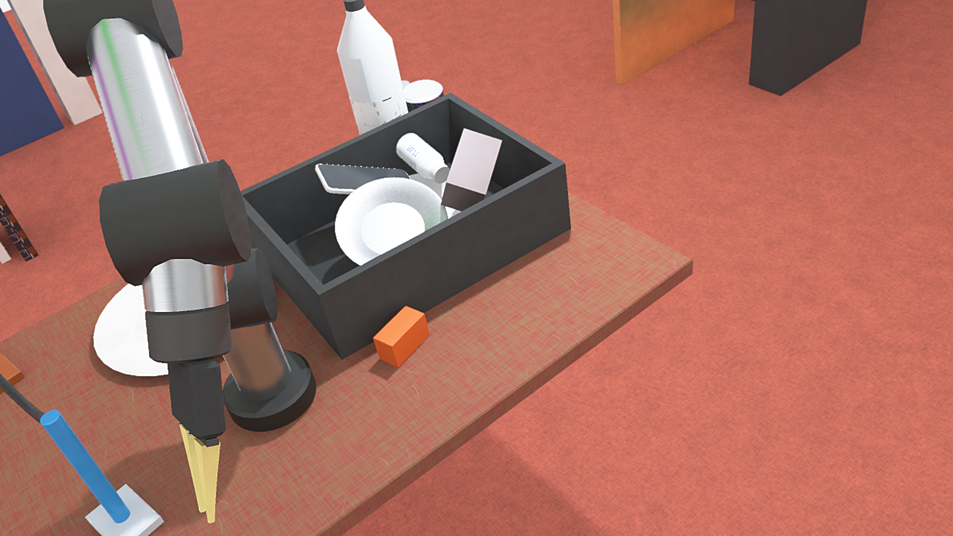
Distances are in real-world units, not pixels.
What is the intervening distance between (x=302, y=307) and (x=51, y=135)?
2864 millimetres

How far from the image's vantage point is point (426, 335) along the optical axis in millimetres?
1148

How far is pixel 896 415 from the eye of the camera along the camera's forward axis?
191.8 centimetres

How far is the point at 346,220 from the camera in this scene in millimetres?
1228

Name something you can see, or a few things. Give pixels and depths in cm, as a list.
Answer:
- plate (386, 217): 124.4 cm
- block (470, 170): 119.6 cm

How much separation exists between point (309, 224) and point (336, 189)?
0.14 meters

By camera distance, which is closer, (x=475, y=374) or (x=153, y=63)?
(x=153, y=63)

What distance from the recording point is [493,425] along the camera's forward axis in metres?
2.06

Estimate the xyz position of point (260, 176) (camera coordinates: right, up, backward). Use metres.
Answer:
(-0.781, 0.333, -3.070)

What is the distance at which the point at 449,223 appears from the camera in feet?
3.73

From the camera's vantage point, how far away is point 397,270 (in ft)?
3.68

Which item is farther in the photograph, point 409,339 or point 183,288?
point 409,339

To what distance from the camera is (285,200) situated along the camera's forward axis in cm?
131.1

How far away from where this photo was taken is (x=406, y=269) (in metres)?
1.13

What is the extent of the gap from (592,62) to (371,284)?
2481 mm

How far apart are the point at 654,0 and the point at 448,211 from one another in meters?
2.08

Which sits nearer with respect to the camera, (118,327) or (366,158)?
(118,327)

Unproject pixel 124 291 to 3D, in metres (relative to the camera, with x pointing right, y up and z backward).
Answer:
(-0.540, -0.036, -1.301)
